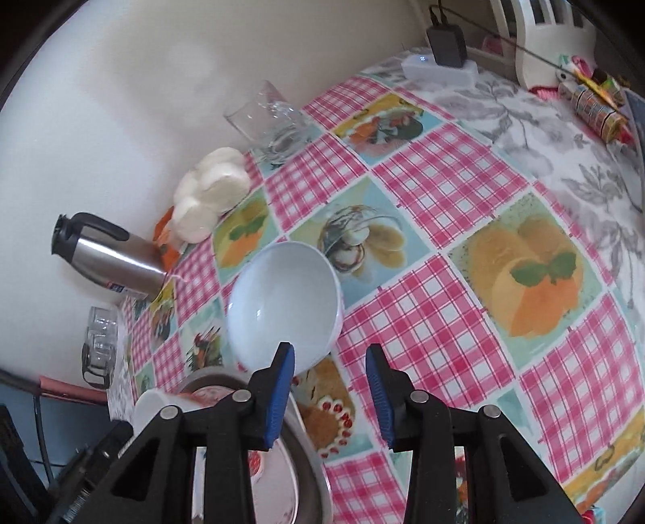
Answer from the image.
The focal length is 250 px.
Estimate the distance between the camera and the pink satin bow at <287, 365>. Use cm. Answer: I can't answer that: there isn't a pink satin bow in the photo.
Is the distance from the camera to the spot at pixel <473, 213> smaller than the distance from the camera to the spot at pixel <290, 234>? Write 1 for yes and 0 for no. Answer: 1
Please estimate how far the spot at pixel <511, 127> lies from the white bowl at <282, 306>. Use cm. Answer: 32.5 cm.
